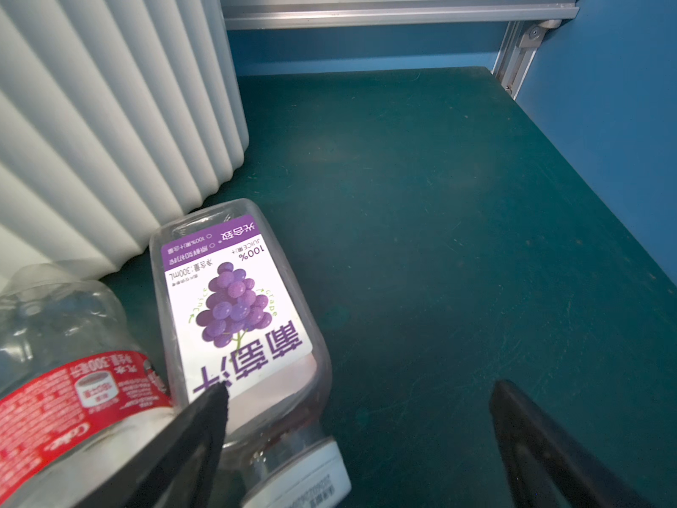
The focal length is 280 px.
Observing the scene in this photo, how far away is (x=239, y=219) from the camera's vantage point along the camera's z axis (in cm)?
17.8

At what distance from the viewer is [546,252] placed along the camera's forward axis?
0.662ft

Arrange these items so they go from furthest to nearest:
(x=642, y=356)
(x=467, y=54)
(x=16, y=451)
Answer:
(x=467, y=54), (x=642, y=356), (x=16, y=451)

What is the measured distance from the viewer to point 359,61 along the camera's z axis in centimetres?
35.6

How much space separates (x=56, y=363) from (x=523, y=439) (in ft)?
0.550

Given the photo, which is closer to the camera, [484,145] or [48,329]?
[48,329]

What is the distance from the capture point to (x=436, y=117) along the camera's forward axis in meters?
0.301

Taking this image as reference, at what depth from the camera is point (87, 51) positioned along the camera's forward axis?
0.122 m

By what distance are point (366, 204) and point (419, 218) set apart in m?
0.045

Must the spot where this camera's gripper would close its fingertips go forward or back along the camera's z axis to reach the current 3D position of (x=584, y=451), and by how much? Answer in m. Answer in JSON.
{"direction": "back", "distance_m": 0.032}

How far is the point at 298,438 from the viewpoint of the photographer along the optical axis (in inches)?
4.86

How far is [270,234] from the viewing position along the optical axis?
17.7 centimetres

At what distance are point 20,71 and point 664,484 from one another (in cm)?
32.0

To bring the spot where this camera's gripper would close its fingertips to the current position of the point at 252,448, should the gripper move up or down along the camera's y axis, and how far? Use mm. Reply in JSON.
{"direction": "down", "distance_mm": 27}

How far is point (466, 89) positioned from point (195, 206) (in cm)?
33.0

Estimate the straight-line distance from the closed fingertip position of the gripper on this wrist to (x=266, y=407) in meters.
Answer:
0.044

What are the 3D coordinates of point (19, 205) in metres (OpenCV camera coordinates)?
(-0.142, -0.021, 0.136)

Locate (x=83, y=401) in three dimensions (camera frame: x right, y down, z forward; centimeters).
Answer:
(-9.2, 4.9, 11.3)

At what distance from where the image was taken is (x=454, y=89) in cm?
33.4

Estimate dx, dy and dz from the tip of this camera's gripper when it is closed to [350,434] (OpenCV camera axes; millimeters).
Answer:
(2, 41, 53)

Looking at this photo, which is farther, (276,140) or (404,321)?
(276,140)

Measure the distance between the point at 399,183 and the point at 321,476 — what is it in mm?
202

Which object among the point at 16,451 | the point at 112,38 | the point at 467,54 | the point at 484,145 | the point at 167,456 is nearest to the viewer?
the point at 167,456

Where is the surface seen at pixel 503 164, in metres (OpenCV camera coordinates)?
(0.157, -0.080, 0.256)

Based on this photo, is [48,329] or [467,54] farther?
[467,54]

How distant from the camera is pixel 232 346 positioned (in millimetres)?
138

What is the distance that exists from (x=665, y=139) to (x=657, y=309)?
139 millimetres
